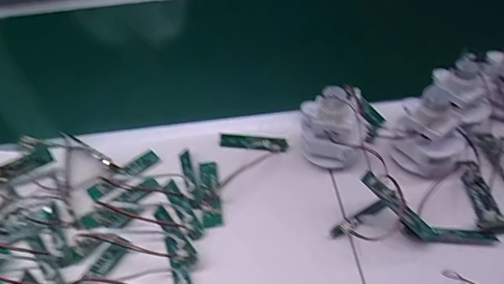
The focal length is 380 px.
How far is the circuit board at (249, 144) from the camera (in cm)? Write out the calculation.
Edges: (219, 140), (288, 146)
Physical span ~ 8.4 cm
Apparent span = sqrt((288 - 219)**2 + (146 - 140)**2) = 69 px
Distance from the camera = focal length * physical span / apparent span = 380 * 8.4 / 69 = 46.3 cm
